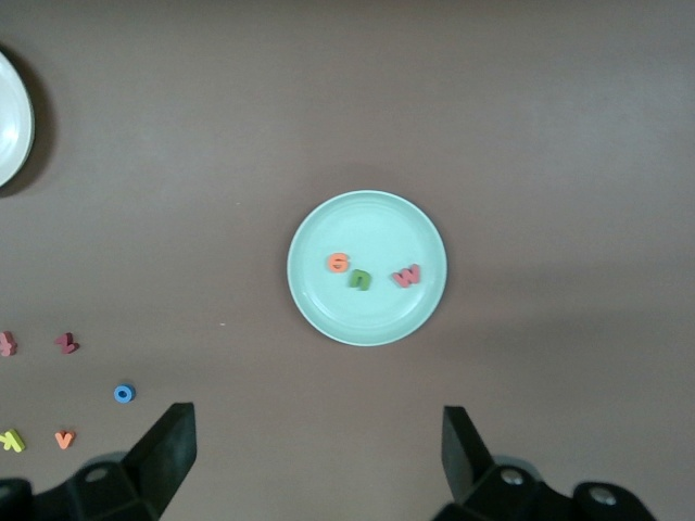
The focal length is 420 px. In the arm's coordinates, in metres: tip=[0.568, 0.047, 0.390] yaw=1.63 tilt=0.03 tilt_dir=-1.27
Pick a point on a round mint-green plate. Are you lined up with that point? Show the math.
Round mint-green plate: pixel (384, 233)
Going straight down, the gripper lands at: (346, 271)
Gap right in the image ≈ 0.050 m
Gap up in the image ≈ 0.048 m
Image right, in the arm's axes = (cos(yaw), sin(yaw)) = (cos(1.63), sin(1.63)) = (-0.059, 0.998)
Image up, in the arm's axes = (-sin(yaw), cos(yaw)) = (-0.998, -0.059)
Move = gap right × image right + gap up × image up = 0.050 × (-0.059, 0.998) + 0.048 × (-0.998, -0.059) = (-0.051, 0.047) m
Goal = tip + move = (0.568, 0.047) + (-0.051, 0.047) = (0.517, 0.094) m
Distance to move = √((-0.051)² + 0.047²) = 0.069 m
Lined up (within 0.02 m)? 0.069 ≥ 0.02, so no
